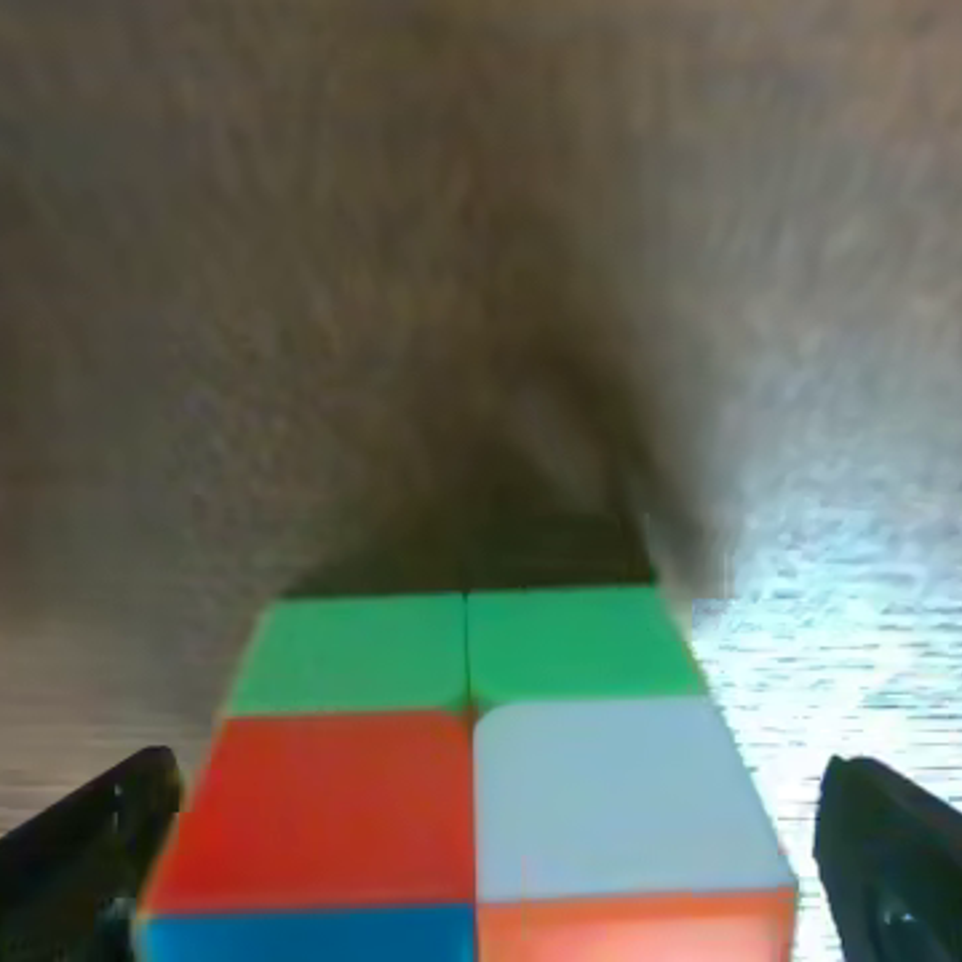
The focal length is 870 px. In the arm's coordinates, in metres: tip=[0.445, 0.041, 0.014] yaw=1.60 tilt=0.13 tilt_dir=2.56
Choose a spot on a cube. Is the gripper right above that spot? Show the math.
Cube: pixel (466, 776)
Spot straight below the gripper: (501, 690)
Gap right in the image ~ -0.005 m
Gap up in the image ~ 0.016 m (measured in the arm's xy plane; from this camera angle, the point appears below the landing spot)
Image right, in the arm's axes = (cos(yaw), sin(yaw)) = (cos(1.60), sin(1.60)) = (-0.029, 1.000)
Image up, in the arm's axes = (-sin(yaw), cos(yaw)) = (-1.000, -0.029)
Move = gap right * image right + gap up * image up = -0.005 * (-0.029, 1.000) + 0.016 * (-1.000, -0.029) = (-0.016, -0.005) m
New position = tip + move = (0.445, 0.041) + (-0.016, -0.005) = (0.429, 0.036) m
Distance to move = sqrt((-0.016)**2 + (-0.005)**2) = 0.017 m
Lined up (within 0.02 m)? 0.017 < 0.02, so yes
